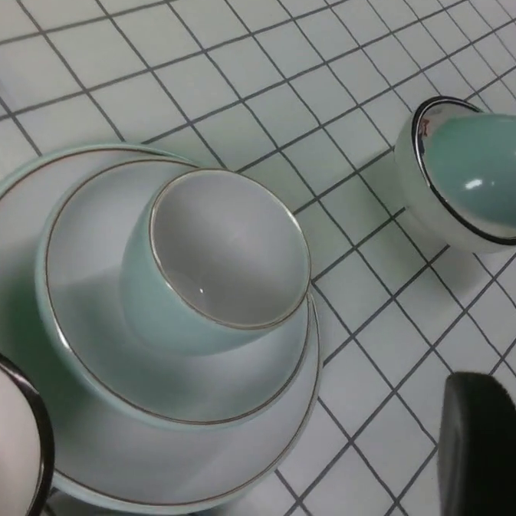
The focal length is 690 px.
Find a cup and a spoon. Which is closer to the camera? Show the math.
Cup: pixel (218, 260), depth ≈ 32.0 cm
Spoon: pixel (511, 172), depth ≈ 21.9 cm
Depths: 21.9 < 32.0
Closer to the camera: spoon
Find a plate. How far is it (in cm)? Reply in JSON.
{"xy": [177, 390], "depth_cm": 31.0}
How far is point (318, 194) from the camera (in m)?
0.440
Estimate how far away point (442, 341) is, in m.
0.444
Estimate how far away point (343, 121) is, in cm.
48.5
